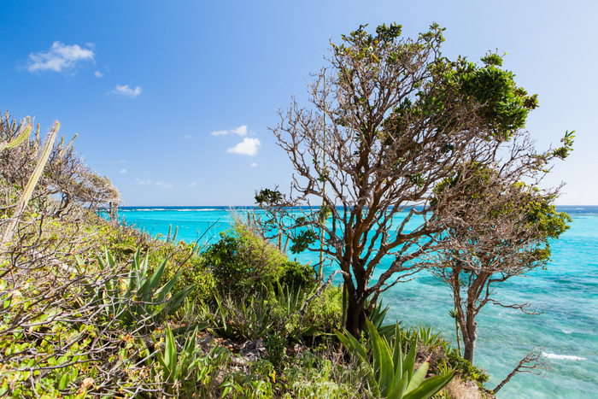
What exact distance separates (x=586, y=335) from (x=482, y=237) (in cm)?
1156

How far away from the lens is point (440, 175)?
456 cm

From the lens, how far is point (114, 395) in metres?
2.67

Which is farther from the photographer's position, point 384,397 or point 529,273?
point 529,273

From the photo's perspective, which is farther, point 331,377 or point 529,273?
point 529,273

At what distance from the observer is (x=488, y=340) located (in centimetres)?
1050

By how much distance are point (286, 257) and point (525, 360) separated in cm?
565

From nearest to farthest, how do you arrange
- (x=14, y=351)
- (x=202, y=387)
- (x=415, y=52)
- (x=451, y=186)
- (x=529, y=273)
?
(x=14, y=351)
(x=202, y=387)
(x=415, y=52)
(x=451, y=186)
(x=529, y=273)

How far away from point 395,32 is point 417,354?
6.11 m

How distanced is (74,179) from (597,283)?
96.2 feet

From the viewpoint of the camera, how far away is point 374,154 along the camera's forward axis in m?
4.87

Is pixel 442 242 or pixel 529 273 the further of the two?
pixel 529 273

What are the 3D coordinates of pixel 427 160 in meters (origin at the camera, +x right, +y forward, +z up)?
(2.06, 4.57, 0.63)

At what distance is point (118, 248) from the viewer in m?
7.09

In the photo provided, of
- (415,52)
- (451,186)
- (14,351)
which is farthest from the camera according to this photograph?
(451,186)

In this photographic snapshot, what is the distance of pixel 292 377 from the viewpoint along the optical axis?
3443mm

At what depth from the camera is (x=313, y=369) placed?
355 centimetres

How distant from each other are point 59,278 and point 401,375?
383 cm

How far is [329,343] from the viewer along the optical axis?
495 centimetres

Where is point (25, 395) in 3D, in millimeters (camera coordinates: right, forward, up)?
(-2167, 2260, -1548)

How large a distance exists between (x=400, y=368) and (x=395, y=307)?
36.1 feet

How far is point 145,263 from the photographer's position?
4531 millimetres

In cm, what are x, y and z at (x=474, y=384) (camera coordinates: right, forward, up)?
(306, 497, -321)
